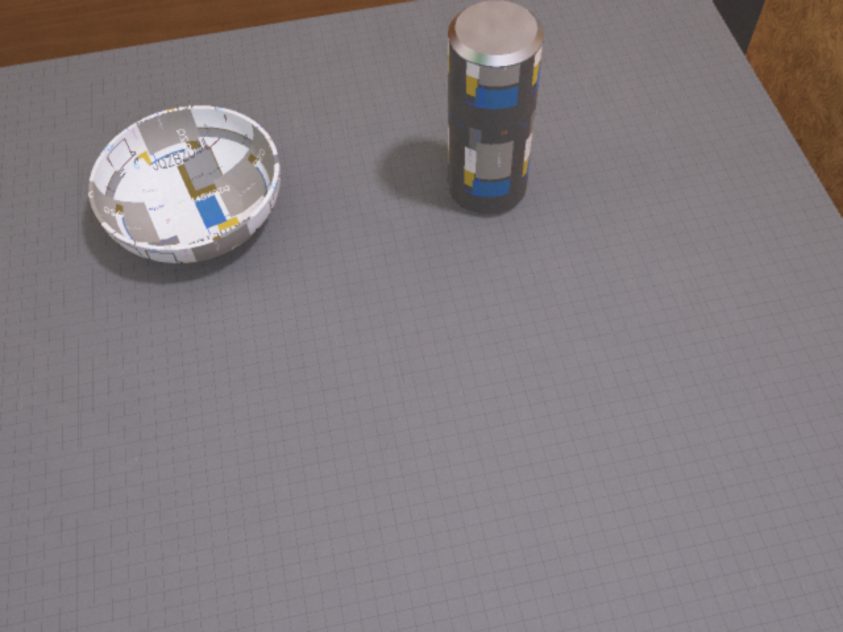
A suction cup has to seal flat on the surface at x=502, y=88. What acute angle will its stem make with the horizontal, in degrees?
0 degrees

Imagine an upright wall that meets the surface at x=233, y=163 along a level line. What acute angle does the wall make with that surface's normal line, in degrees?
34 degrees

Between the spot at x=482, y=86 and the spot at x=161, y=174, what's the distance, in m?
0.242 m

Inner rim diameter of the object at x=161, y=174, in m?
0.115 m

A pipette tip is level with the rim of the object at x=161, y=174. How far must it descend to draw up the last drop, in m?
0.038 m

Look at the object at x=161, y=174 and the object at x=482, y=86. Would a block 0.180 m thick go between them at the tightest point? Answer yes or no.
no

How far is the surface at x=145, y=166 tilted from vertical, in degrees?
46 degrees

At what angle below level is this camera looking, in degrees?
58 degrees

